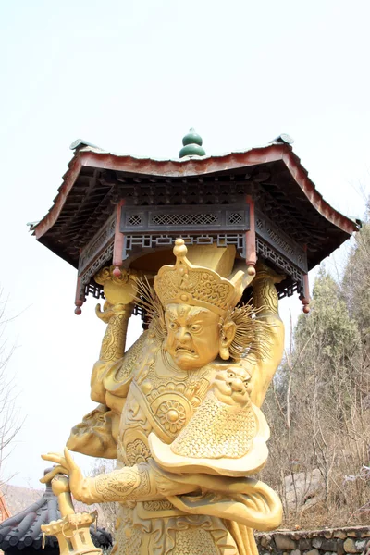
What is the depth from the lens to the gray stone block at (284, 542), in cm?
847.7
